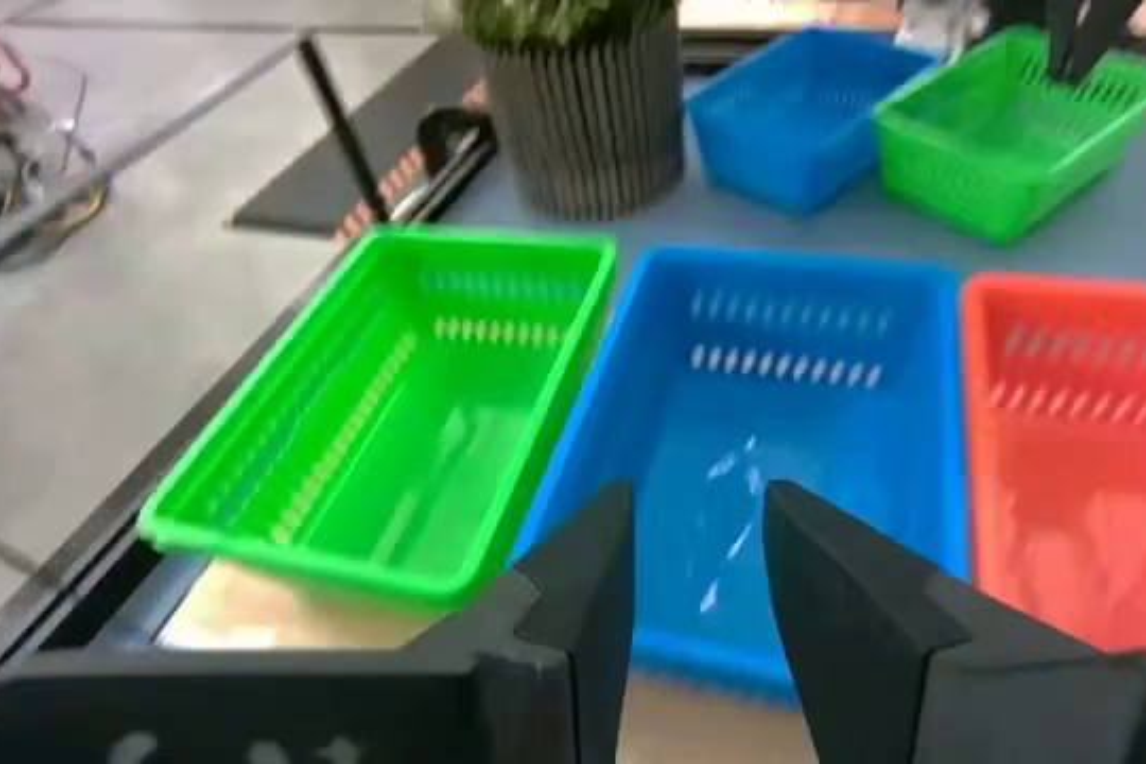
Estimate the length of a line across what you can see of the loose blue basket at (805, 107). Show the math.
Real size ≈ 17.3 cm
Edges: (707, 179), (920, 51)
Size in the image = √((920 - 707)² + (179 - 51)²) = 249 px
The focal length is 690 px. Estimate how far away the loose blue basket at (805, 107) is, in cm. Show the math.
Distance = focal length × real size / size in the image = 690 × 17.3 / 249 = 47.9 cm
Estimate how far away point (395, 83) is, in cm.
257.1
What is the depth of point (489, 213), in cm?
48.5
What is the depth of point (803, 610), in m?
0.086
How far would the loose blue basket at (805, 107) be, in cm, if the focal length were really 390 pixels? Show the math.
Distance = focal length × real size / size in the image = 390 × 17.3 / 249 = 27.1 cm
